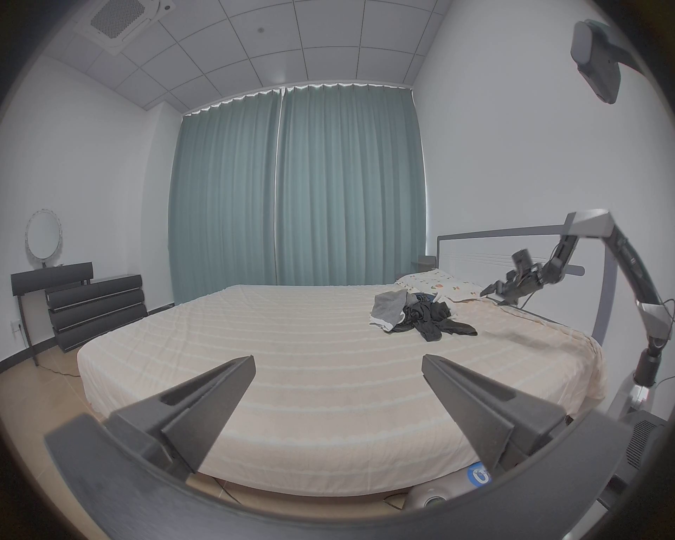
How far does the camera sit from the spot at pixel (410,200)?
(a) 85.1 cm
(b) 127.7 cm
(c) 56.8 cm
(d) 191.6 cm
(d)
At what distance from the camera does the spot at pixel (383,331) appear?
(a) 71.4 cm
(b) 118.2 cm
(a)
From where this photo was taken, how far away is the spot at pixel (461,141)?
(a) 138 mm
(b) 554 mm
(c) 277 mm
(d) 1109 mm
(d)
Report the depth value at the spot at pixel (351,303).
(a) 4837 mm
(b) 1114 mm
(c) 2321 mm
(b)
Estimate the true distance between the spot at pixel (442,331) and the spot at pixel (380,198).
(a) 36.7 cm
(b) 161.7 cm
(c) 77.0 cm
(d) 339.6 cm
(b)
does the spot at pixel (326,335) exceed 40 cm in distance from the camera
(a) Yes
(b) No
(a)
